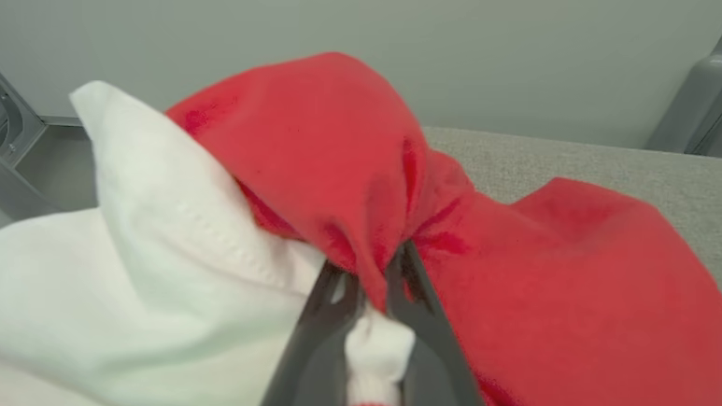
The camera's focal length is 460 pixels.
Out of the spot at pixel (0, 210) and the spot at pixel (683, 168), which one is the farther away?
the spot at pixel (0, 210)
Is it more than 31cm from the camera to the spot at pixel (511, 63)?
yes
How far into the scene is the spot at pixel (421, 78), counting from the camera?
55.9cm
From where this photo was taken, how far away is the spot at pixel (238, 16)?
53.9cm
